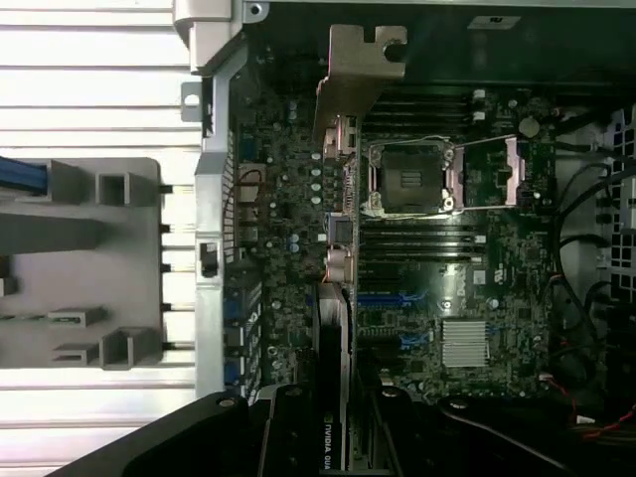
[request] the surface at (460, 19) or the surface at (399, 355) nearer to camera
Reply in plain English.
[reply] The surface at (460, 19).
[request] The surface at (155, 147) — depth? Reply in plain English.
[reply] The depth is 15.4 inches.
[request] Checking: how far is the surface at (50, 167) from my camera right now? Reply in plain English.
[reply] The surface at (50, 167) sits about 13.6 inches away.
